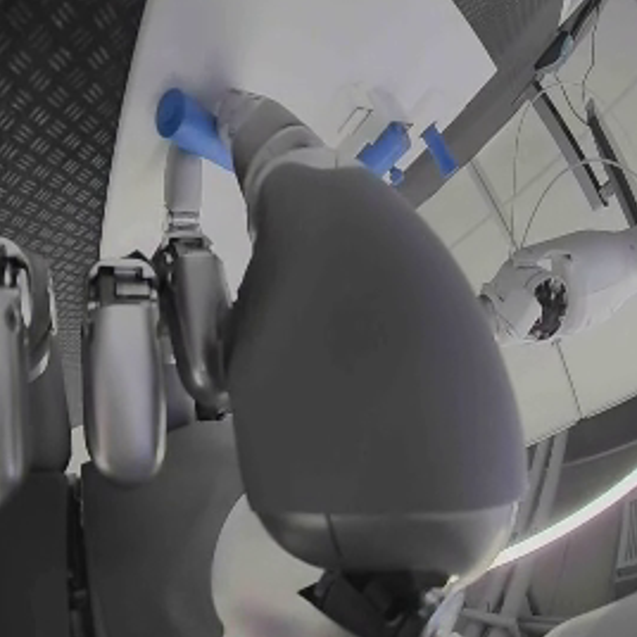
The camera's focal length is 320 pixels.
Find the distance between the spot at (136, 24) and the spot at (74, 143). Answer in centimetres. Roughly 4.3 centimetres
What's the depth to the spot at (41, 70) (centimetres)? Roughly 5.2 centimetres
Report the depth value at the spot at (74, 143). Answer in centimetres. Roughly 8.0 centimetres
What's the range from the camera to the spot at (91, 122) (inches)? Roughly 3.1 inches
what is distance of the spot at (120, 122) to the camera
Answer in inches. Roughly 3.3 inches
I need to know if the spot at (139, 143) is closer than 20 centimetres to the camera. Yes
